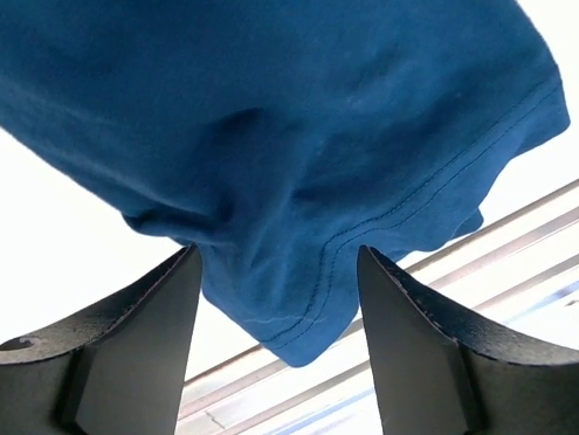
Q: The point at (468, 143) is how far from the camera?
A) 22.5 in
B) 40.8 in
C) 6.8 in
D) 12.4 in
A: C) 6.8 in
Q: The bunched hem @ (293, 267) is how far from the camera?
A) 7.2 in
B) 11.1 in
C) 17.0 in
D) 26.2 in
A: A) 7.2 in
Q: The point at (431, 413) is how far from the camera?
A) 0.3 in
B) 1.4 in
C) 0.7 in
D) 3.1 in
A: D) 3.1 in
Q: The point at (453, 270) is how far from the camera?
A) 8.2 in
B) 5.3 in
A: A) 8.2 in
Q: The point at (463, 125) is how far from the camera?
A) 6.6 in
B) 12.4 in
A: A) 6.6 in
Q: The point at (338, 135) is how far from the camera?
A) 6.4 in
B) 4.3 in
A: A) 6.4 in
